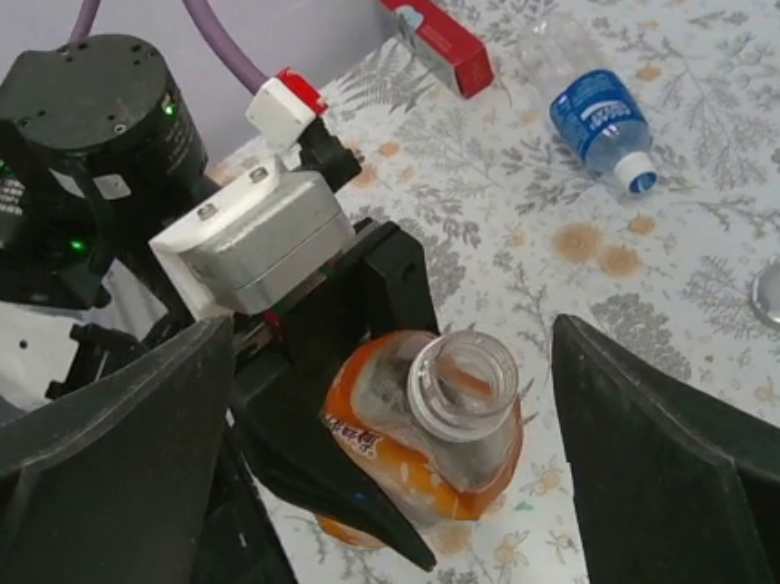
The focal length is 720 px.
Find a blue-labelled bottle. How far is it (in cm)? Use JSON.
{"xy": [597, 116], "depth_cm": 59.2}
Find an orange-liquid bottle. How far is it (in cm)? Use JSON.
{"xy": [423, 407], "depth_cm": 20.2}
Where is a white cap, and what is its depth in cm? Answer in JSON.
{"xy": [637, 175], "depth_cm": 56.8}
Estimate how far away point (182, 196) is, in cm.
27.7
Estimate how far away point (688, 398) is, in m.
0.10
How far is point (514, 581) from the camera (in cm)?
47.7
